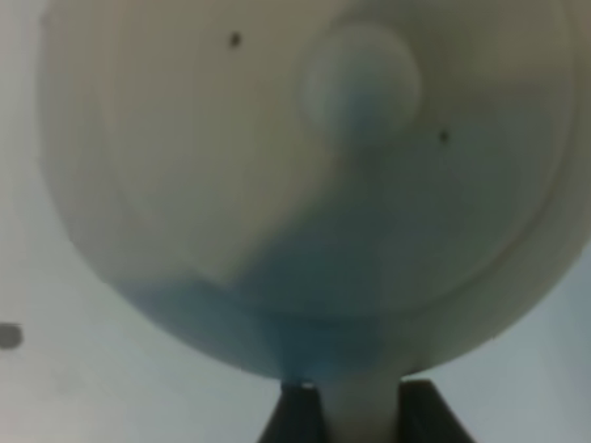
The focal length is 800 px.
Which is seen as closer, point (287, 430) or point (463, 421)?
point (287, 430)

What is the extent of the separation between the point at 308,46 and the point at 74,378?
0.101 meters

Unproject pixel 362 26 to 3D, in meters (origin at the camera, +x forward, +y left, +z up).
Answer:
(0.176, -0.015, 0.043)

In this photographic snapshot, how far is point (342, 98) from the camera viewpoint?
0.177m

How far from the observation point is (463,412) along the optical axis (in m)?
0.214

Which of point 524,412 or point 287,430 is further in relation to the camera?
point 524,412

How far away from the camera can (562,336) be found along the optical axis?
21.6cm

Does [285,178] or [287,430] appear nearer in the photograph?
[287,430]

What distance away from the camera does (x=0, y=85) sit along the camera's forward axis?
0.198 meters

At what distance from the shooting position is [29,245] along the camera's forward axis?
0.201m

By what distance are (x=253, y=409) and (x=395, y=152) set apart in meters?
0.078

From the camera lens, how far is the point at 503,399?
215 mm

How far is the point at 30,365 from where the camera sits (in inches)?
7.98

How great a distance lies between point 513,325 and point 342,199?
0.067 m

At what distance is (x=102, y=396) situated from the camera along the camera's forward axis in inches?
8.06

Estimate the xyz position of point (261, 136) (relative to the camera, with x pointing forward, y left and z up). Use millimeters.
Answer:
(177, 8, 19)

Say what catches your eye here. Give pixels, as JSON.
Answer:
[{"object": "knobbed lid", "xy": [361, 83]}]

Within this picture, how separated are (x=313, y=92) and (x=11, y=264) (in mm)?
87
